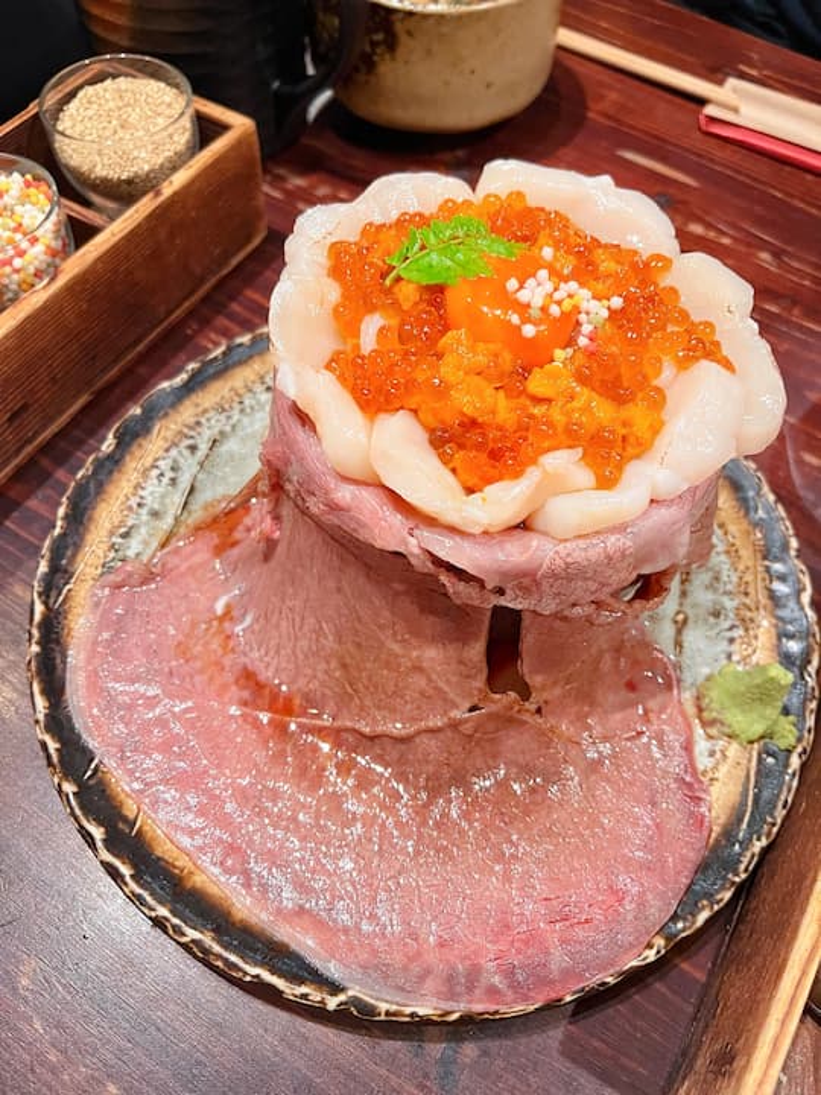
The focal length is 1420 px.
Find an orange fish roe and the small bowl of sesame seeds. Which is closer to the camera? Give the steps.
Orange fish roe: at (519, 344), depth ≈ 32.9 cm
Small bowl of sesame seeds: at (119, 126), depth ≈ 46.6 cm
Comparison: 32.9 < 46.6
Closer: orange fish roe
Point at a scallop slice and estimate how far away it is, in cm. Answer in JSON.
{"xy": [586, 203], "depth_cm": 36.4}
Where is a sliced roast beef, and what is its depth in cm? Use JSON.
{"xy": [399, 814], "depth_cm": 36.5}
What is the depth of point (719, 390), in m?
0.330
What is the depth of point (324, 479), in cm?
33.3
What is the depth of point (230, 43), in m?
0.478
